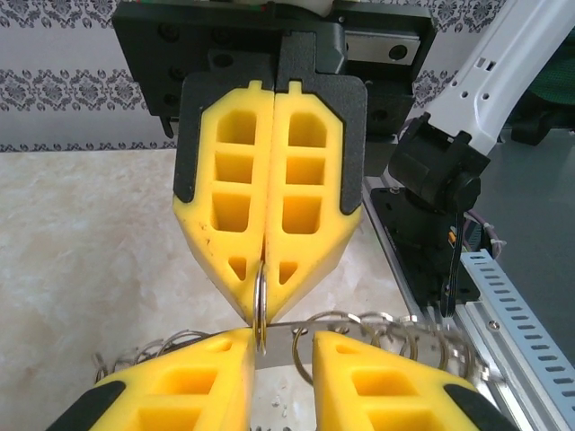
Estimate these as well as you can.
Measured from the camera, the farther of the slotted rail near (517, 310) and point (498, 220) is point (498, 220).
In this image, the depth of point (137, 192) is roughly 50.6 cm.
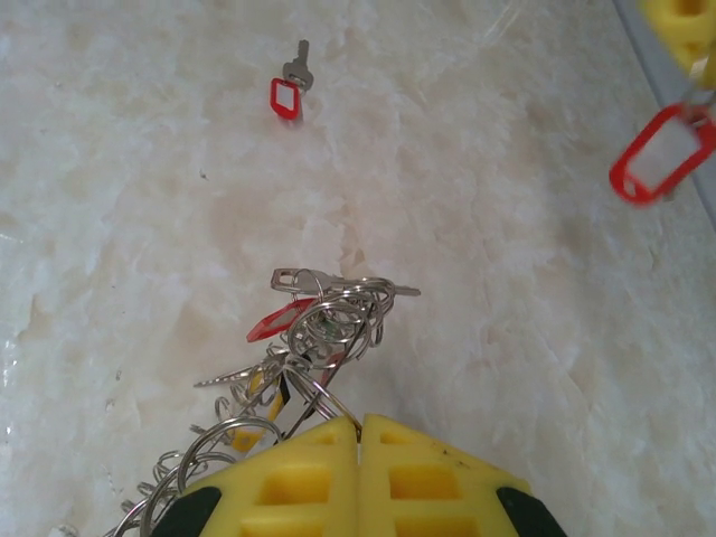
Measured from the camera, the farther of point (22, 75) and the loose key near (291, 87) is the loose key near (291, 87).
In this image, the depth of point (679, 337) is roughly 40.0 cm.
